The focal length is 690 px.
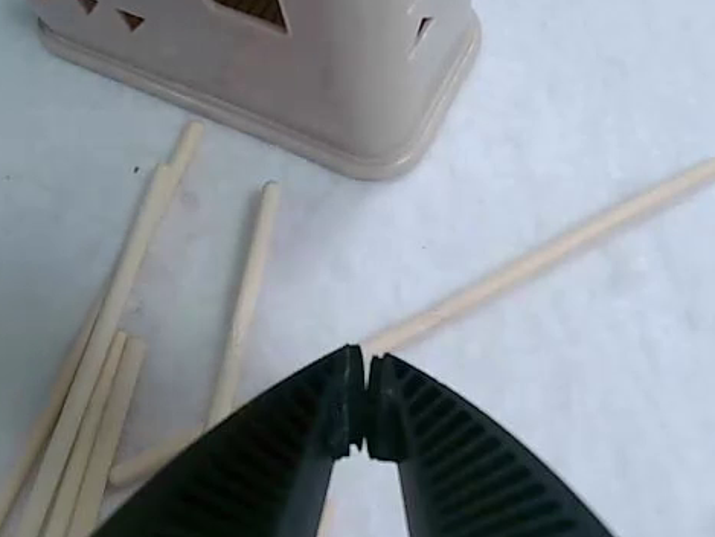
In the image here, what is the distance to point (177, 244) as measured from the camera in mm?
213

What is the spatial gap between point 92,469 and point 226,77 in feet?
0.379

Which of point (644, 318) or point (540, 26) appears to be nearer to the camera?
point (644, 318)

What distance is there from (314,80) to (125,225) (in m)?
0.079

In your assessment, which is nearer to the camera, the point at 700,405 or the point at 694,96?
the point at 700,405

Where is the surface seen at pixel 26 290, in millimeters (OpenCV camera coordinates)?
(-99, 7, 213)

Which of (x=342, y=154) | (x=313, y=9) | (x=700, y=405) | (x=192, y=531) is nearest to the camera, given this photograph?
(x=192, y=531)

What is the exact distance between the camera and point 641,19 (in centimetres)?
22.6

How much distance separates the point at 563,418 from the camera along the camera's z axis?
18.3cm

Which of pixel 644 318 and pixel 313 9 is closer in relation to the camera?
pixel 313 9

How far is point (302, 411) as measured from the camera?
118mm

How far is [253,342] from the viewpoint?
200 millimetres

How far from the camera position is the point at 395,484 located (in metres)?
0.181

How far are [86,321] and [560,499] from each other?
0.514ft

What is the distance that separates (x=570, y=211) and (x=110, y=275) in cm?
13.9

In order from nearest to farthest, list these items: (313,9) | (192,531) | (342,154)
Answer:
1. (192,531)
2. (313,9)
3. (342,154)

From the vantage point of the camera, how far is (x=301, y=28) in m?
0.162

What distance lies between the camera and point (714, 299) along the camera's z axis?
190mm

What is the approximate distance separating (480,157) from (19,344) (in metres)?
0.148

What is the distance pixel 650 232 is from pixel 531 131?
4.7 centimetres

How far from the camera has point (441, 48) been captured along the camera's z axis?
0.648ft

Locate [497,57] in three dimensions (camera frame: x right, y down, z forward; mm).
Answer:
(46, -69, 226)

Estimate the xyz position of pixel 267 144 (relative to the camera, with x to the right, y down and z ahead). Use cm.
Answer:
(-2.9, -4.0, 22.3)
